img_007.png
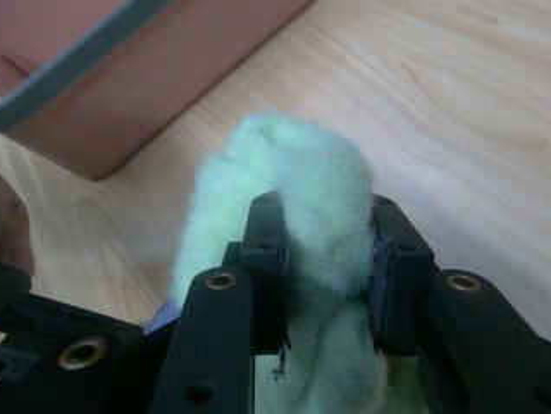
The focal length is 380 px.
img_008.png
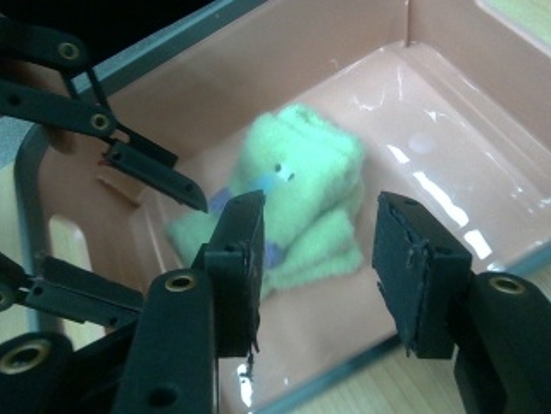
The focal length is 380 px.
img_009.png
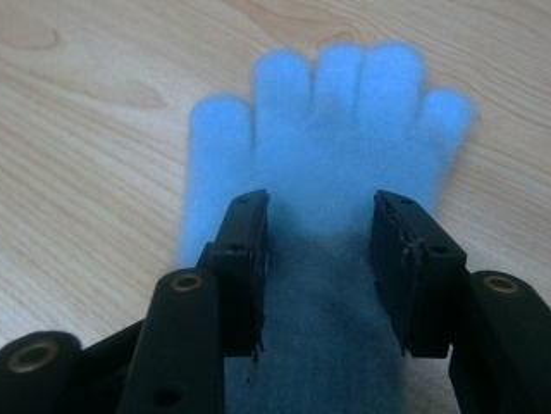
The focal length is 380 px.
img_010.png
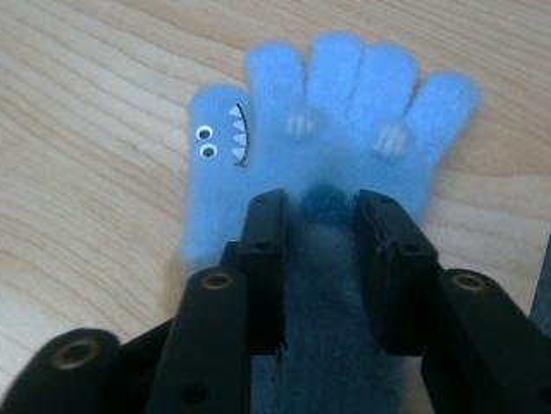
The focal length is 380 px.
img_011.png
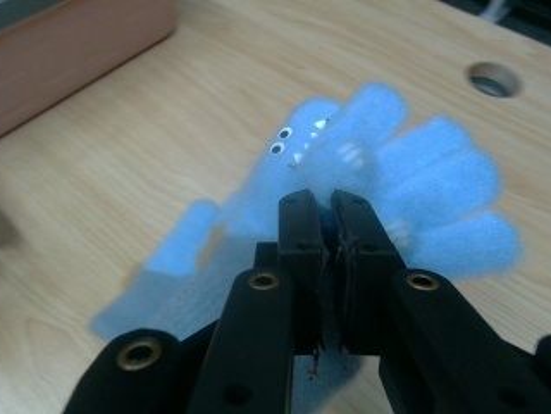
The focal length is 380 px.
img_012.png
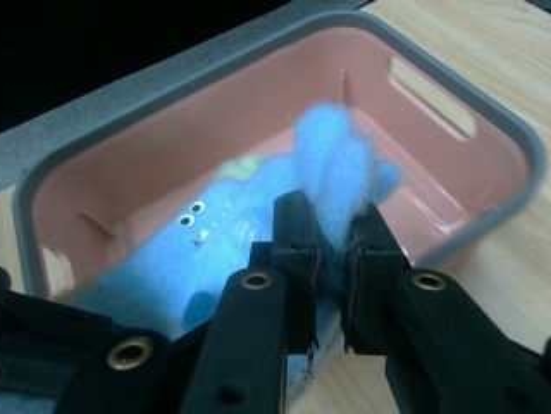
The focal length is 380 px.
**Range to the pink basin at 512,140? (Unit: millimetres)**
Somewhere near 197 mm.

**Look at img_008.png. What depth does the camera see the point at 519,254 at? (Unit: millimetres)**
190 mm or so.

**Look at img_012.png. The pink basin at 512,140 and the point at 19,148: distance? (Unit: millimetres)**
About 1510 mm.

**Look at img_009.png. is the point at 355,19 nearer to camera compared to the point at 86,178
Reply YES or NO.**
NO.

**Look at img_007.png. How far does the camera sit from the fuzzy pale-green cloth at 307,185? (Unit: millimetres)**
It's 87 mm away.

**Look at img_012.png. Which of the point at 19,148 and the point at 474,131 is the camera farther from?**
It would be the point at 19,148.

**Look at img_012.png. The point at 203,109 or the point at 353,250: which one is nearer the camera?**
The closer one is the point at 353,250.

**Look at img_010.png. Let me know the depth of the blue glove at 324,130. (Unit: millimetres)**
That's 119 mm.

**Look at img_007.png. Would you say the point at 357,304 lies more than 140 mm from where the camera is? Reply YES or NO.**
NO.

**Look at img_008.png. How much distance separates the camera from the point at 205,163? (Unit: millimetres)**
Close to 272 mm.

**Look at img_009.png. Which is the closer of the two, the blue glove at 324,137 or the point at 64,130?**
Looks like the blue glove at 324,137.

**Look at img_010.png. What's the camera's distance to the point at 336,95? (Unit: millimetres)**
Looks like 123 mm.

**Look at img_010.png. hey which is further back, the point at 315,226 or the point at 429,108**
That would be the point at 429,108.

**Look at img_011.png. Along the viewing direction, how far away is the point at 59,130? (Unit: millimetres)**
298 mm or so.

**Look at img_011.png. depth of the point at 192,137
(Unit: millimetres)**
Somewhere near 295 mm.

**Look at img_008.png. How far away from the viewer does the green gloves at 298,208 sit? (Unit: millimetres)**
About 182 mm from the camera.

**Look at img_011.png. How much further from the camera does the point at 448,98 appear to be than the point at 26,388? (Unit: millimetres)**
Close to 121 mm.

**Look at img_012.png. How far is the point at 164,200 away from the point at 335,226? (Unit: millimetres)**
About 249 mm, straight-line.

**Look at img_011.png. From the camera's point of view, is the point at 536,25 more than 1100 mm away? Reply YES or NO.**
YES.

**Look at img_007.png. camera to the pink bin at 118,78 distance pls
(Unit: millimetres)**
Approximately 234 mm.

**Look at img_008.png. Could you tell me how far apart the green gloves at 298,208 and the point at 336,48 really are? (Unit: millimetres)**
They're about 137 mm apart.

